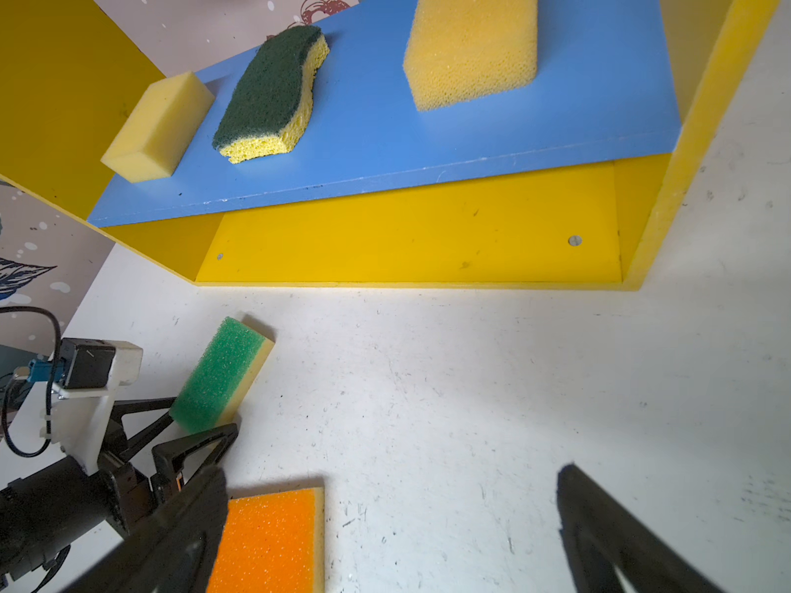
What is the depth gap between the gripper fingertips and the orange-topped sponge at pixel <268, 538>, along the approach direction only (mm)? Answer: about 91 mm
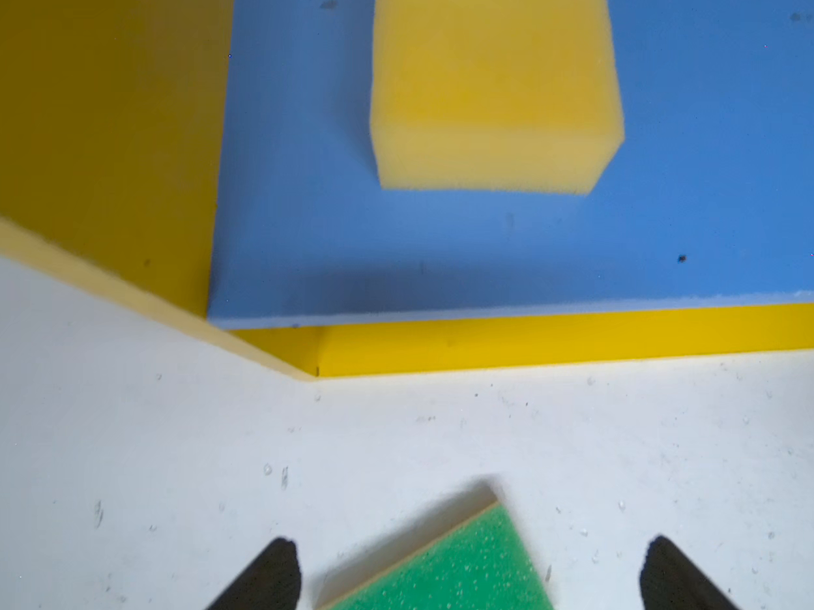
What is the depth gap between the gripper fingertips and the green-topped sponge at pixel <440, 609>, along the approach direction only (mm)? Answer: about 74 mm
